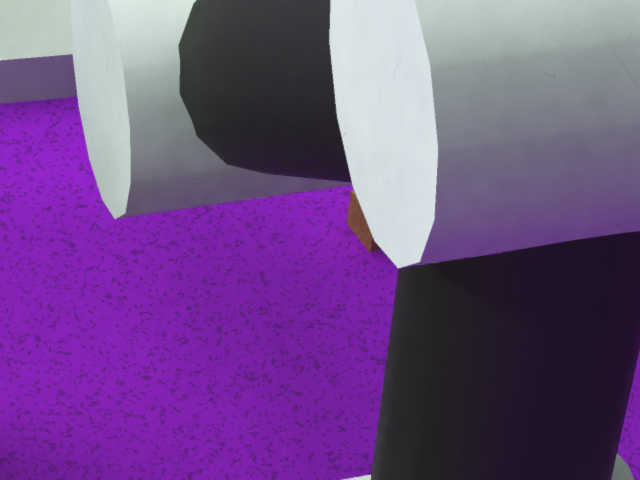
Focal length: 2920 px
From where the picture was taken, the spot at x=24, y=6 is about 1.38 meters away.
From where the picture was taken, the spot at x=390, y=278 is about 1.28 meters away.
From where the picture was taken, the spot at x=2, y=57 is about 1.32 meters away.
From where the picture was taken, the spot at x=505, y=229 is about 0.75 meters away.
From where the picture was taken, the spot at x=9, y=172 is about 1.31 meters away.
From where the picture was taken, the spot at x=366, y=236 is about 1.29 meters away.
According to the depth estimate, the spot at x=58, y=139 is 1.32 meters from the camera.
